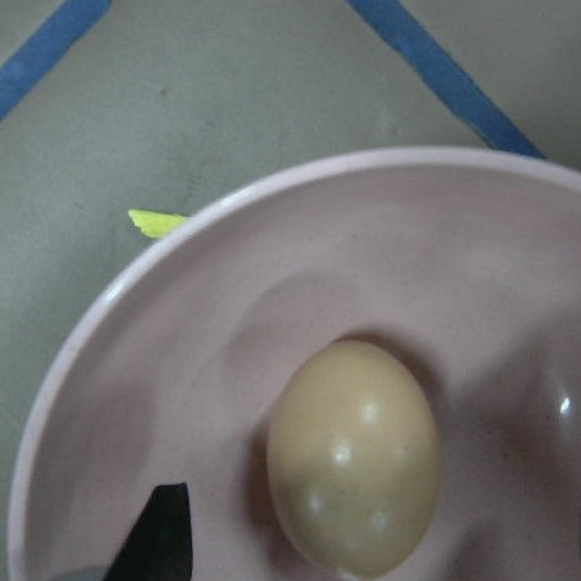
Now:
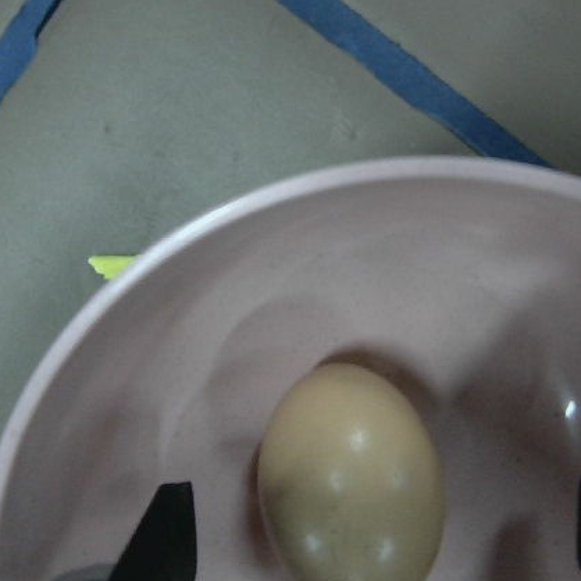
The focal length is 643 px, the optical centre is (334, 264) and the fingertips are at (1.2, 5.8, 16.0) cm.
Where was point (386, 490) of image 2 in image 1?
[392, 462]
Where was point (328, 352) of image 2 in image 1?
[345, 331]
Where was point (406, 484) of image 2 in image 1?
[410, 458]
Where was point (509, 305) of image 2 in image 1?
[523, 304]
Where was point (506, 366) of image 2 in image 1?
[510, 363]
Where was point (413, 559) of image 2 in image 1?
[407, 529]
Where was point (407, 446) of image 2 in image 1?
[414, 424]
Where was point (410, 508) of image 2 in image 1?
[411, 480]
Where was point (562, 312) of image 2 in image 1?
[572, 315]
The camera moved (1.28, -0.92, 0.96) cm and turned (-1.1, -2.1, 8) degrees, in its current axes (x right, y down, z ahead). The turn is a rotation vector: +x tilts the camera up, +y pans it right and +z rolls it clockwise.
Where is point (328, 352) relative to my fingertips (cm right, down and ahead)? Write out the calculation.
Same point in image 1: (345, 331)
Lens distortion: small
With the camera's turn undone = (345, 331) rotated by (1.1, 2.1, -8) degrees = (377, 315)
Disparity in x = 377 - 328 = 49 px
Pixels from centre = 377 - 334 = 43 px
Depth = (focal length * move right - pixels from centre * move ahead) / disparity = (643 * 1.28 - 43 * 0.96) / 49 = (823.04 - 41.28) / 49 = 781.76 / 49 = 16.0 cm
Right of the camera = (x - centre x) * depth / focal length = (328 - 334) * 16.0 / 643 = -0.1 cm
Down from the camera = (y - centre y) * depth / focal length = (352 - 264) * 16.0 / 643 = 2.2 cm
From the fingertips = (right, down, depth) - fingertips = (-0.1, 2.2, 16.0) - (1.2, 5.8, 16.0) = (-1.3, -3.6, 0.0) cm
Would the fingertips close on that exact spot? no
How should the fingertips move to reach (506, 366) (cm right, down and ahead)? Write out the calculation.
Same point in image 1: (510, 363)
Lens distortion: small
With the camera's turn undone = (510, 363) rotated by (1.1, 2.1, -8) degrees = (546, 324)
Disparity in y = 324 - 366 = -42 px
Pixels from centre = 324 - 264 = 60 px
Depth = (focal length * move down - pixels from centre * move ahead) / disparity = (643 * (-0.92) - 60 * 0.96) / (-42) = (-591.56 - 57.6) / (-42) = -649.16 / (-42) = 15.5 cm
Right of the camera = (x - centre x) * depth / focal length = (506 - 334) * 15.5 / 643 = 4.1 cm
Down from the camera = (y - centre y) * depth / focal length = (366 - 264) * 15.5 / 643 = 2.5 cm
From the fingertips = (right, down, depth) - fingertips = (4.1, 2.5, 15.5) - (1.2, 5.8, 16.0) = (2.9, -3.3, -0.5) cm
Would the fingertips close on that exact spot? no
